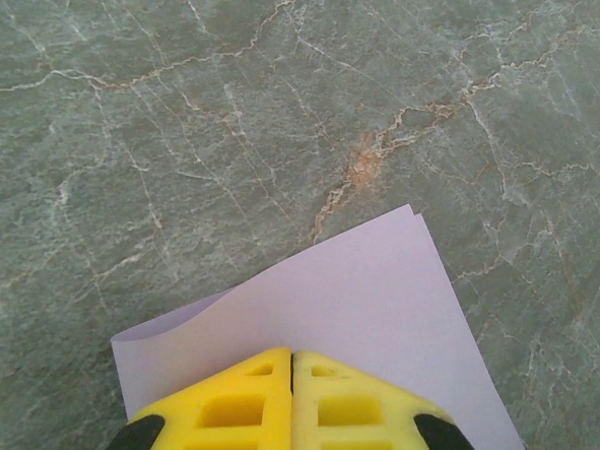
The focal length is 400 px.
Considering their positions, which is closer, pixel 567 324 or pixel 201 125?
pixel 201 125

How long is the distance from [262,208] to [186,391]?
1.88 inches

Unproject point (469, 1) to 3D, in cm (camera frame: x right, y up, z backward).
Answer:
(7.2, 9.5, -17.0)

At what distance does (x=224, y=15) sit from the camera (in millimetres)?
114

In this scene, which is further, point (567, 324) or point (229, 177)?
point (567, 324)

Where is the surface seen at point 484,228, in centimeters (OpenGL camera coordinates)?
(6.4, -0.1, -13.8)

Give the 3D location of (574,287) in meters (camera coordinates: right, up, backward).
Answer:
(0.104, -0.024, -0.151)

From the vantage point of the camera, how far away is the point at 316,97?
12.1cm

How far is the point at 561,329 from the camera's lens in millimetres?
142

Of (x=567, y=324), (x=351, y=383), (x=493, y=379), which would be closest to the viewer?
(x=351, y=383)

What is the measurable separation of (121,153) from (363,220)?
6.7 cm

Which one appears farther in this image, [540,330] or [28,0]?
[540,330]

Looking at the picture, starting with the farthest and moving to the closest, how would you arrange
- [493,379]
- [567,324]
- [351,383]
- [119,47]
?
[567,324] → [493,379] → [119,47] → [351,383]

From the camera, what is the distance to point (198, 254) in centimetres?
9.3

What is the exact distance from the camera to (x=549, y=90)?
0.179 metres

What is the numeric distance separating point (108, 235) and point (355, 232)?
64 millimetres

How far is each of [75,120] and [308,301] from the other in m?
0.069

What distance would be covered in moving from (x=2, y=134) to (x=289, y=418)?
3.17 inches

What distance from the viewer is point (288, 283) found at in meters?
0.100

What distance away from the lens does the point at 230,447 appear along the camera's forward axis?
0.195 feet

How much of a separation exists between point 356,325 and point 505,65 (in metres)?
0.134

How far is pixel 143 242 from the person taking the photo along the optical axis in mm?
89

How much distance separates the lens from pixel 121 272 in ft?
0.280
